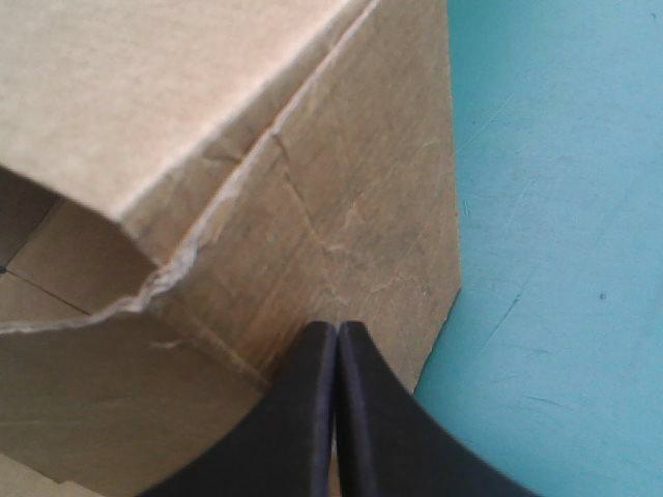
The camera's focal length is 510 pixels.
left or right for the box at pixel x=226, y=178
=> The box at pixel x=226, y=178? left.
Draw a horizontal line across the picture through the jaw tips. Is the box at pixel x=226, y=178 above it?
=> Yes.
